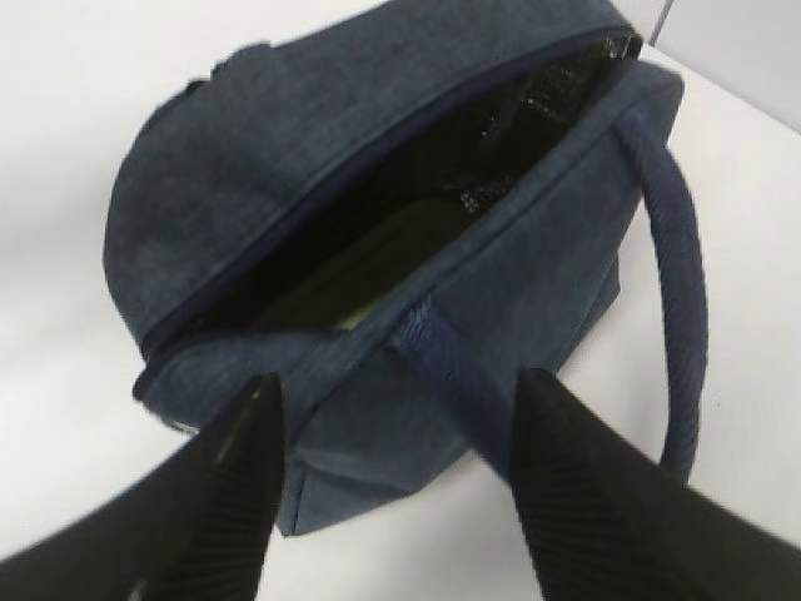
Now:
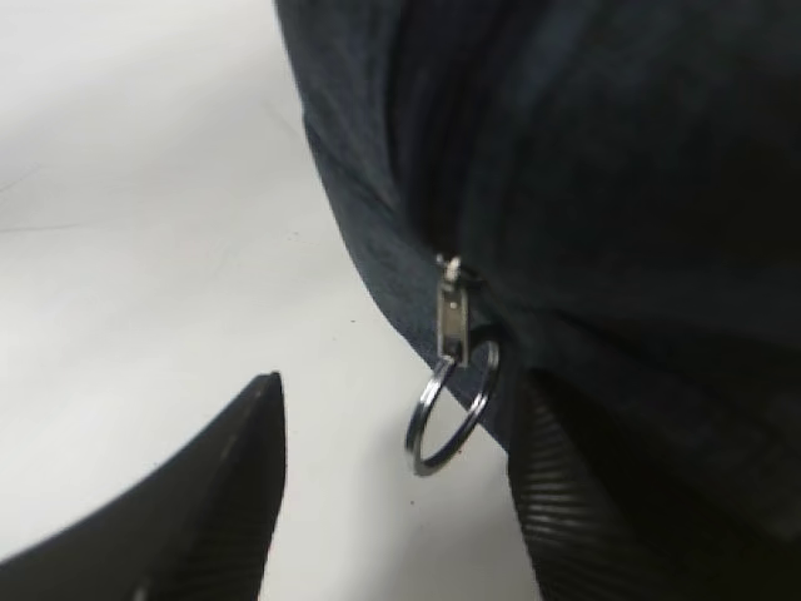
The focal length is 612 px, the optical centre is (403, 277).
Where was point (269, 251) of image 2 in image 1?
[112, 324]
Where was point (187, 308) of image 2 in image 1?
[52, 359]
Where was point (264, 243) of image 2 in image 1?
[109, 318]
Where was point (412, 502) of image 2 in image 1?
hidden
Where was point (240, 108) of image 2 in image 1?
[102, 210]
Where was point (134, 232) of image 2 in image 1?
[17, 300]
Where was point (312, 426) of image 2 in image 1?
[127, 439]
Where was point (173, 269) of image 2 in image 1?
[44, 331]
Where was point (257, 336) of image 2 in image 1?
[98, 381]
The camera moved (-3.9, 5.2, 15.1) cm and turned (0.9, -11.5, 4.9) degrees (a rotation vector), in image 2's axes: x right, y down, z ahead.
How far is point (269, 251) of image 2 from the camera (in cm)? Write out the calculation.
In image 1: (112, 324)
Lens distortion: small
Without the rotation = (112, 324) rotated by (-0.9, 11.5, -4.9) degrees = (256, 348)
Disparity in y = 348 − 251 = 97 px
Pixels from centre = 348 − 277 = 71 px
Depth = (focal length × move down − pixels from centre × move ahead) ÷ disparity = (612 × 5.2 − 71 × 15.1) ÷ 97 = (3182.4 − 1072.1) ÷ 97 = 2110.3 ÷ 97 = 21.8 cm
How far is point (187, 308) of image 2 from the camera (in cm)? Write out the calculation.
In image 1: (52, 359)
Lens distortion: small
Without the rotation = (52, 359) rotated by (-0.9, 11.5, -4.9) degrees = (207, 384)
Disparity in y = 384 − 308 = 76 px
Pixels from centre = 384 − 277 = 107 px
Depth = (focal length × move down − pixels from centre × move ahead) ÷ disparity = (612 × 5.2 − 107 × 15.1) ÷ 76 = (3182.4 − 1615.7) ÷ 76 = 1566.7 ÷ 76 = 20.6 cm
